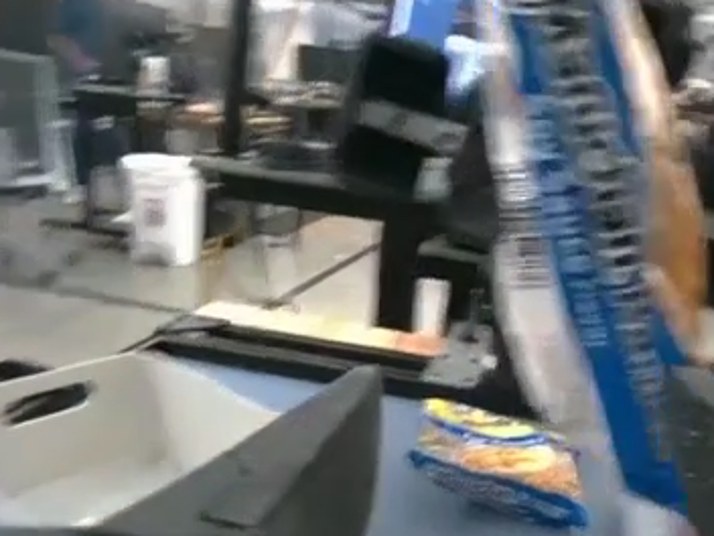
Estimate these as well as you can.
depth separation pixel (x=327, y=530) to pixel (x=151, y=423)	0.43 m
depth separation pixel (x=31, y=293) to pixel (x=76, y=86)	0.55 m
depth separation pixel (x=246, y=108) to pixel (x=82, y=147)	2.83 m
